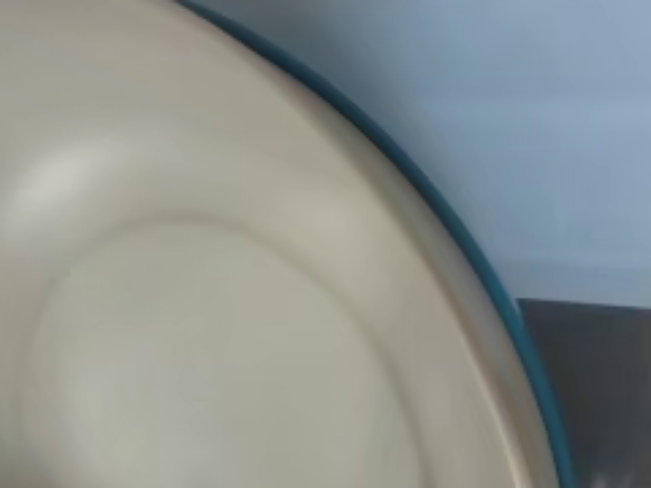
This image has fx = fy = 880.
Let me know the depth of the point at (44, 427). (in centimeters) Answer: That's 23.5 centimeters.
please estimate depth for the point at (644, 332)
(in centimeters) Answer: Looks like 17.7 centimeters.
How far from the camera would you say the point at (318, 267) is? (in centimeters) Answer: I'd say 19.0 centimeters.
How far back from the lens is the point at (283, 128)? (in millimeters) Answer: About 176 millimeters from the camera.
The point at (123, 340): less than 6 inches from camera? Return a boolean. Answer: false
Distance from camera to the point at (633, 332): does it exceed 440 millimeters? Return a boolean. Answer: false
